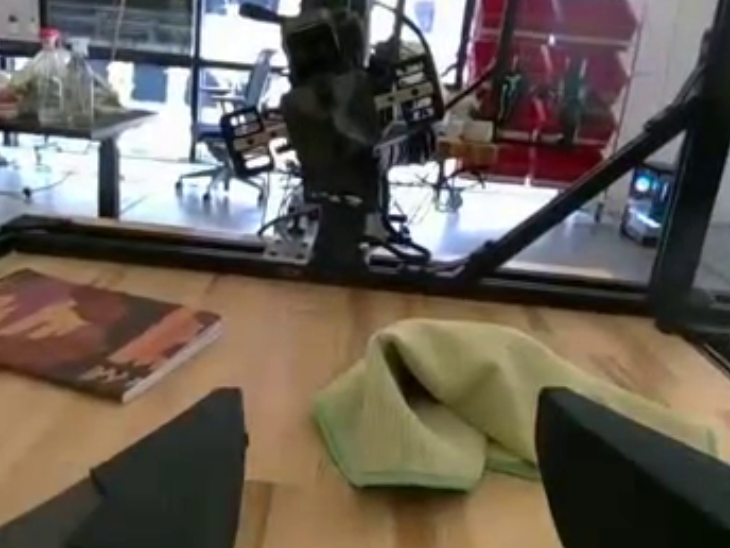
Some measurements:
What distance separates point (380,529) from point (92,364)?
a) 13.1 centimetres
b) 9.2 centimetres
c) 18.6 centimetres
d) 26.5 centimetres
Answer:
d)
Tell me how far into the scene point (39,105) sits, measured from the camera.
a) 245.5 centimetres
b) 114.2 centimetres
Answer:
a)
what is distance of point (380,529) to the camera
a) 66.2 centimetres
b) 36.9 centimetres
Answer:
b)
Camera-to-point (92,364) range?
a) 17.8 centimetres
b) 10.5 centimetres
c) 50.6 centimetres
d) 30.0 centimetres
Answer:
c)
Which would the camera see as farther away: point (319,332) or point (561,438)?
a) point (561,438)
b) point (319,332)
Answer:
b)
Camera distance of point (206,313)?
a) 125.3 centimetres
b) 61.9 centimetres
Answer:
b)
